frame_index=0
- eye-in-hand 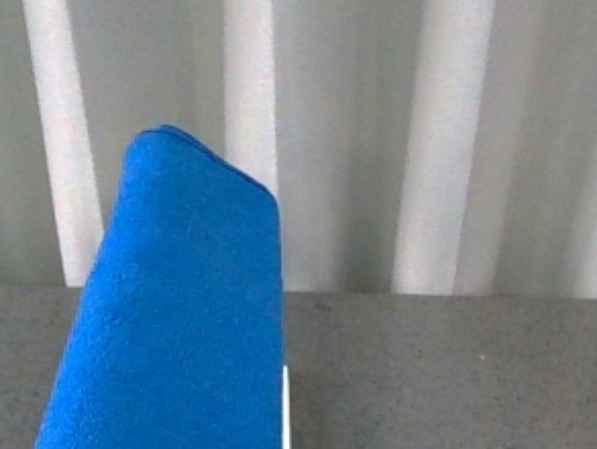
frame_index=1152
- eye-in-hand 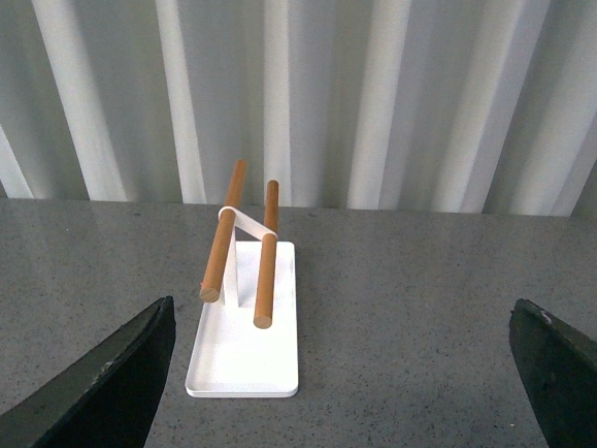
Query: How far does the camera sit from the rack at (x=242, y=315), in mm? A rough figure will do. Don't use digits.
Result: four hundred seventy-eight millimetres
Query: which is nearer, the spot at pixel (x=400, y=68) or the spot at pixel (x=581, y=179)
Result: the spot at pixel (x=400, y=68)
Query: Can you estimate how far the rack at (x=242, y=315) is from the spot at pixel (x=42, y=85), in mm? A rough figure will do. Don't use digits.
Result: four hundred eighty-five millimetres
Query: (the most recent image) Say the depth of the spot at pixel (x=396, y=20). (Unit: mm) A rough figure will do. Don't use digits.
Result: five hundred thirty-nine millimetres
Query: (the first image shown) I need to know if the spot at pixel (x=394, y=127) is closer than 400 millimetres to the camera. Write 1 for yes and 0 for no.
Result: 0
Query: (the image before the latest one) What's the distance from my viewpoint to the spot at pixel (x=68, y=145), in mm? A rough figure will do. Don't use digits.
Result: six hundred forty-one millimetres
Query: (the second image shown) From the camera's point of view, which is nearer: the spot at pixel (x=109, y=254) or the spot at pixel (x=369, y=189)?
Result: the spot at pixel (x=109, y=254)
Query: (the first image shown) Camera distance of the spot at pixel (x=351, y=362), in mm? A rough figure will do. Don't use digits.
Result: six hundred fourteen millimetres
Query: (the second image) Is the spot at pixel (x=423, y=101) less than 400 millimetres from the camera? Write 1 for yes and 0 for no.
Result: 0
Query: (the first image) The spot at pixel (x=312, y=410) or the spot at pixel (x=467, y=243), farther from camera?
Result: the spot at pixel (x=467, y=243)
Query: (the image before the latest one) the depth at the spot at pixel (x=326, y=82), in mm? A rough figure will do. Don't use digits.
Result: six hundred thirty-four millimetres
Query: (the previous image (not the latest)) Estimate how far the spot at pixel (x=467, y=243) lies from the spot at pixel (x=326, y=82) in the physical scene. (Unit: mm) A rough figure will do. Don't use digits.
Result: one hundred eighty-one millimetres
